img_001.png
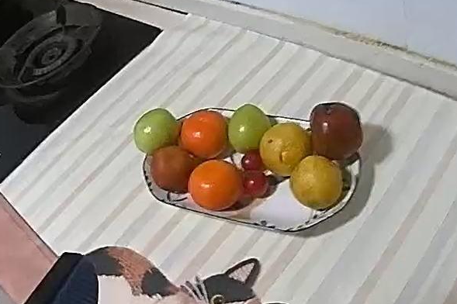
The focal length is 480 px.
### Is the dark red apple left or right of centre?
Right

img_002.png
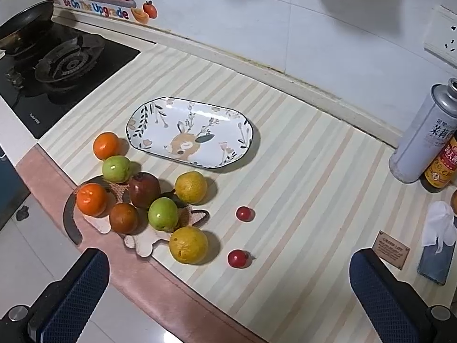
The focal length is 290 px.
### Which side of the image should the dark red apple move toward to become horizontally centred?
Right

